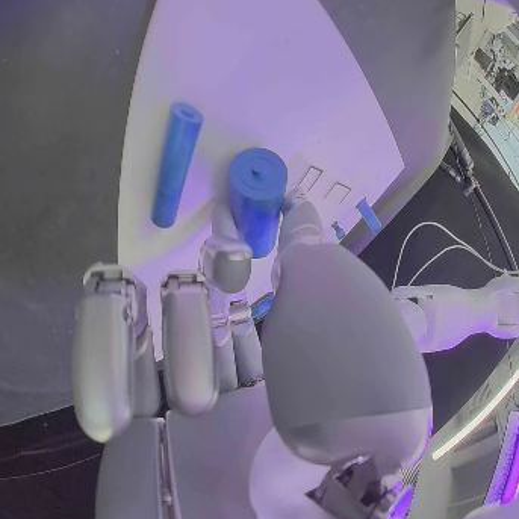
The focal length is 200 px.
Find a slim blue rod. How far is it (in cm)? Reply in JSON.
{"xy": [176, 164], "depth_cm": 7.6}
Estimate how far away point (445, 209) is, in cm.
53.9
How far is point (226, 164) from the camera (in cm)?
11.2
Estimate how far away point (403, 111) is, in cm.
17.3
